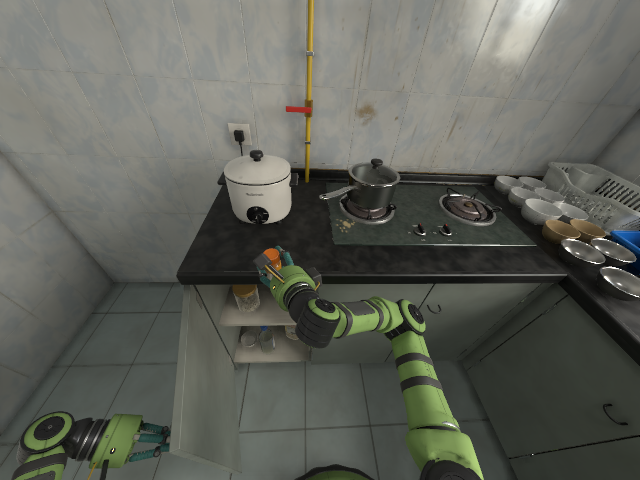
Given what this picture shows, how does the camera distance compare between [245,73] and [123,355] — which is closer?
[245,73]

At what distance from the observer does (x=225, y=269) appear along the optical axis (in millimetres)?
652

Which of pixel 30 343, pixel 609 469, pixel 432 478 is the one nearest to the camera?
pixel 432 478

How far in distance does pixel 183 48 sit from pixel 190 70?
0.059m

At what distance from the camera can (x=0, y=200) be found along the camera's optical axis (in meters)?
0.947

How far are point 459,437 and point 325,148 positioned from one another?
973 mm

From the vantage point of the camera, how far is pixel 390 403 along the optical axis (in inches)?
44.05

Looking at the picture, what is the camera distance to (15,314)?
3.282ft

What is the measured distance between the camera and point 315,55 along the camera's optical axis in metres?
0.789

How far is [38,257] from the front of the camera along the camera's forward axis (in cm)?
108.5

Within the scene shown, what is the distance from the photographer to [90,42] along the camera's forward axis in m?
0.739

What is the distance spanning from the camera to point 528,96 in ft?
2.971

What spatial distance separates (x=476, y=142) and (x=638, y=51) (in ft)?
1.789

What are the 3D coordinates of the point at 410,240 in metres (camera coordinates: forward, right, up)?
(0.780, 0.305, -0.002)

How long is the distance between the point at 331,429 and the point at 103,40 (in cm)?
168.1

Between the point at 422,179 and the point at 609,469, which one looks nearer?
the point at 609,469

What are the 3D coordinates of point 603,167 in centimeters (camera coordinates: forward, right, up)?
(106.9, 130.9, 33.5)

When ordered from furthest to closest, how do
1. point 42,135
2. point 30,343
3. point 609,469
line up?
point 30,343 > point 42,135 > point 609,469

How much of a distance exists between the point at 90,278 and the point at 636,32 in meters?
2.654

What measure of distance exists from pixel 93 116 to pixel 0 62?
252mm

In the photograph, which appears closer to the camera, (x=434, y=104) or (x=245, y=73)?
(x=245, y=73)

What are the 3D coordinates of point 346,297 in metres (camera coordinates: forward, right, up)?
(0.758, 0.087, -0.188)

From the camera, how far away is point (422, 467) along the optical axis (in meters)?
0.377
